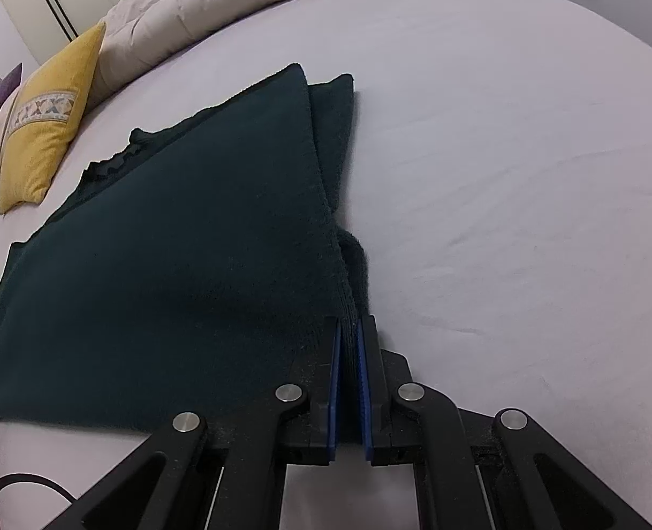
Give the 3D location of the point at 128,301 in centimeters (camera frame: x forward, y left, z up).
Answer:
(16.6, 11.4, -2.2)

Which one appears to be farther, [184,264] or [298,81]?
[298,81]

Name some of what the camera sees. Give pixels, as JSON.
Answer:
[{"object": "black cable", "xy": [1, 482]}]

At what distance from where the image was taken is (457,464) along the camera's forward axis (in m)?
0.05

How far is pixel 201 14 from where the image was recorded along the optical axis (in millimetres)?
466

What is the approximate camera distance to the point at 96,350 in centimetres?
15.8

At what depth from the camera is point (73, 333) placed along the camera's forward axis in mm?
169

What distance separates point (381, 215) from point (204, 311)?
0.10m

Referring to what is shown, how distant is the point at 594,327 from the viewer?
93 millimetres

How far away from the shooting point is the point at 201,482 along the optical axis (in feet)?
0.20

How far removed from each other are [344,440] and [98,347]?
0.495ft

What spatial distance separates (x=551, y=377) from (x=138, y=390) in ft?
0.60

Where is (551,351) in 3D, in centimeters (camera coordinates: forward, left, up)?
(9.7, -8.1, -3.3)

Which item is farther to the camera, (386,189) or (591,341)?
(386,189)

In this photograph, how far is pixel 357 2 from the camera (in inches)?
12.45

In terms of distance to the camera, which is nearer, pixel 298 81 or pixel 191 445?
pixel 191 445

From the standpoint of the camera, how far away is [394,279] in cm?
13.5

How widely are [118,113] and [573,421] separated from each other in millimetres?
625
